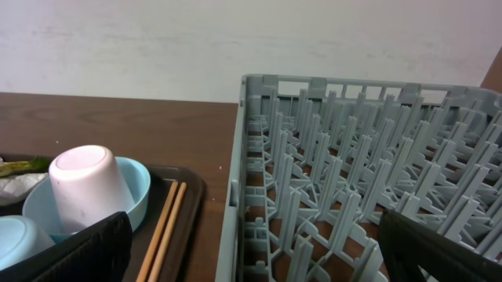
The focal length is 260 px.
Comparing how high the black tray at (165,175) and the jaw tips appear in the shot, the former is higher.
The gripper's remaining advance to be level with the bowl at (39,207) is 14 cm.
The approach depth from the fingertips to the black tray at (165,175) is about 24 cm.
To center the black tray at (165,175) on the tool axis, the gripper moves 12 cm left and 13 cm down.
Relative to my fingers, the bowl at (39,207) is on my left.
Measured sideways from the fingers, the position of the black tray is 12 cm left.
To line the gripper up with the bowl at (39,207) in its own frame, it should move 22 cm left and 10 cm down.
